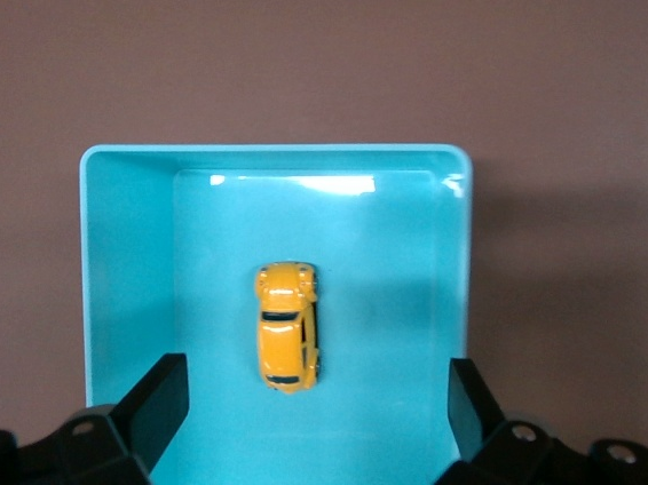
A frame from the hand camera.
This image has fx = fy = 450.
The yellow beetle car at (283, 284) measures 1.8 in across.
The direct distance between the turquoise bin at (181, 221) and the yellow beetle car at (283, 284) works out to 4.3 in.
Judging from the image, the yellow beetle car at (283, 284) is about 4.1 in long.
